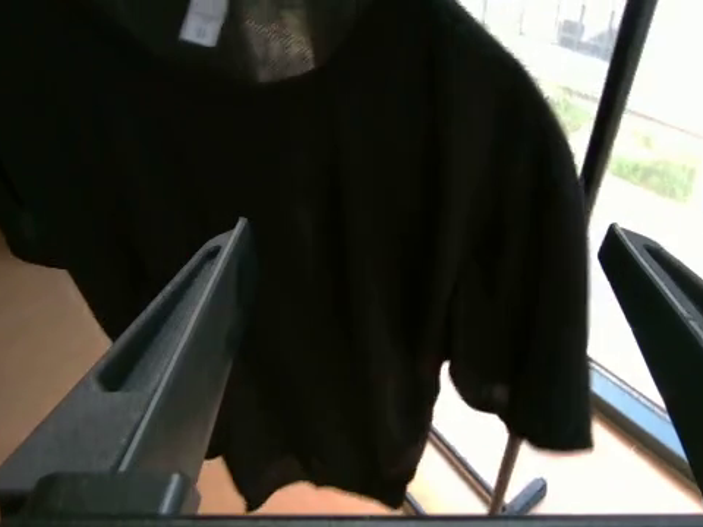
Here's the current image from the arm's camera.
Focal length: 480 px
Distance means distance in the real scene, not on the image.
Calculate the distance from the spot at x=665, y=207 to the spot at x=671, y=467. Use a full sentence.
As the crow flies, the spot at x=665, y=207 to the spot at x=671, y=467 is 681 millimetres.
Calculate the distance from the spot at x=627, y=423 to the spot at x=485, y=434. Use a full sentence.
As the crow flies, the spot at x=627, y=423 to the spot at x=485, y=434 is 372 millimetres.
Calculate the distance from the spot at x=547, y=470 to the spot at x=62, y=312. Use a full sentence.
As the crow flies, the spot at x=547, y=470 to the spot at x=62, y=312 is 1550 millimetres.
Looking at this photo, what's the depth of the spot at x=627, y=423? Use a full sentence.
Relative to the camera, the spot at x=627, y=423 sits at a depth of 1152 millimetres.
Determine whether the spot at x=671, y=467 or the spot at x=62, y=312 is closer to the camera. Use a full sentence.
From the camera's viewpoint, the closer of the spot at x=671, y=467 and the spot at x=62, y=312 is the spot at x=671, y=467.
Relative to the camera, is the spot at x=665, y=207 farther off than the spot at x=485, y=434?
no
Check which of the spot at x=51, y=300 and the spot at x=547, y=470 is farther from the camera. Use a full sentence.
Comparing how far the spot at x=51, y=300 and the spot at x=547, y=470 are from the camera, the farther is the spot at x=51, y=300.
